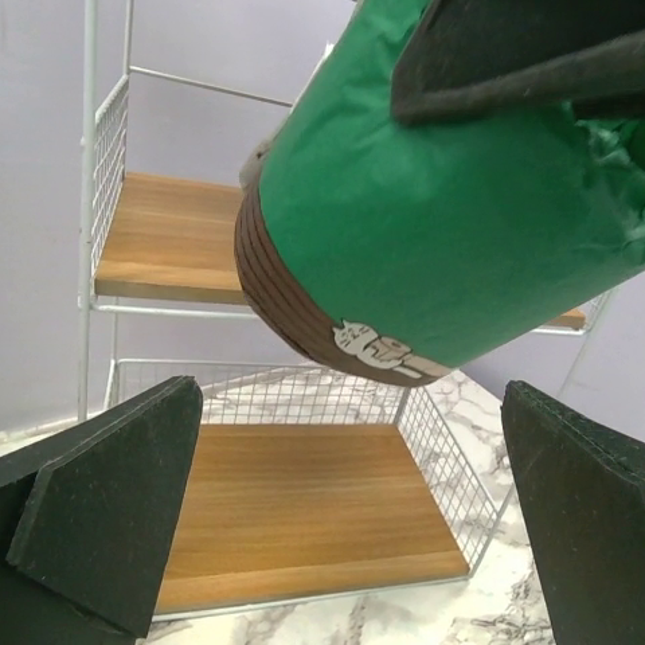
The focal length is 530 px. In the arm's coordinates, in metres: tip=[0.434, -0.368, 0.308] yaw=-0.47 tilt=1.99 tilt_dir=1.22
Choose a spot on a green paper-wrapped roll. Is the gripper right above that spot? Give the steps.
Green paper-wrapped roll: at (399, 249)
Going straight down, the gripper lands at: (343, 395)
Offset right in the picture ≈ 0.004 m
Offset up in the picture ≈ 0.009 m
Picture right, in the arm's axes = (cos(yaw), sin(yaw)) = (cos(-0.47), sin(-0.47)) = (0.892, -0.453)
Picture up, in the arm's axes = (-sin(yaw), cos(yaw)) = (0.453, 0.892)
Move = offset right × picture right + offset up × picture up = 0.004 × (0.892, -0.453) + 0.009 × (0.453, 0.892) = (0.008, 0.006) m
Target = tip + move = (0.434, -0.368) + (0.008, 0.006) = (0.442, -0.362) m
Length of the move = √(0.008² + 0.006²) = 0.010 m
Lined up (within 0.02 m)? 0.010 < 0.02, so yes
